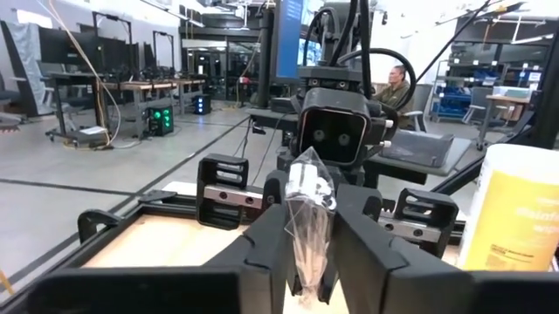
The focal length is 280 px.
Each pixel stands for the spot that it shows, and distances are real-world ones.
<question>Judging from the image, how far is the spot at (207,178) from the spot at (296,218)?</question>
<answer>0.14 m</answer>
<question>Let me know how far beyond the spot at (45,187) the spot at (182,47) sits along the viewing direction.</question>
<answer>3.11 m</answer>
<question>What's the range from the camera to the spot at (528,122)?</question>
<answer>0.47 m</answer>
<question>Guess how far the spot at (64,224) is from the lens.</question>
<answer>2.04 m</answer>
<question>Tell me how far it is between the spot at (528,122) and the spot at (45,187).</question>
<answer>3.37 m</answer>
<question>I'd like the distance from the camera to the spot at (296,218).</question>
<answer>0.09 m</answer>
